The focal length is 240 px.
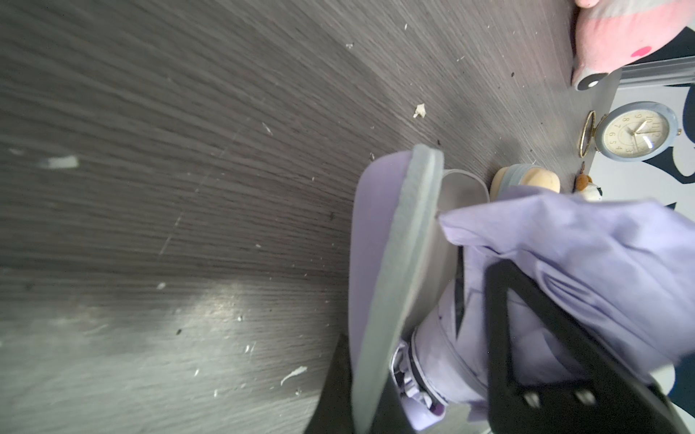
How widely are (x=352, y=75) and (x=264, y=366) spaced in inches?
5.81

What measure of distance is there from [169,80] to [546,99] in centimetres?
35.7

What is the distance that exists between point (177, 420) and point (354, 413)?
0.097 metres

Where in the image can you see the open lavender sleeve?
(379, 241)

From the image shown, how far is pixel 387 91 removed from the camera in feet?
0.451

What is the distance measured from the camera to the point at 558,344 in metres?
0.110

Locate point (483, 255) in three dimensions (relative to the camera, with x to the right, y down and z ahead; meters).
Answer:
(0.071, 0.024, 0.133)

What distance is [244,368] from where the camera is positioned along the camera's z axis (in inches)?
4.74

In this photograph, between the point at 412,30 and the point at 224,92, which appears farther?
the point at 412,30

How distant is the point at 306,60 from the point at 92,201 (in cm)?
9.0

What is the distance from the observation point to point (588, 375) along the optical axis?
101 millimetres

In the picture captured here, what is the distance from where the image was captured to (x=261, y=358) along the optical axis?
4.93 inches

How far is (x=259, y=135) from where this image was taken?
0.102 m

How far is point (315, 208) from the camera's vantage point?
12.6cm

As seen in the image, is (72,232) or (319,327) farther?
(319,327)

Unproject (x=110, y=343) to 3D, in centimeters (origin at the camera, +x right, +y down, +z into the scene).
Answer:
(-8.7, 4.5, 8.6)

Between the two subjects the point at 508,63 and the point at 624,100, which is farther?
the point at 624,100

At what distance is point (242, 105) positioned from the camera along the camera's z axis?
0.095 m
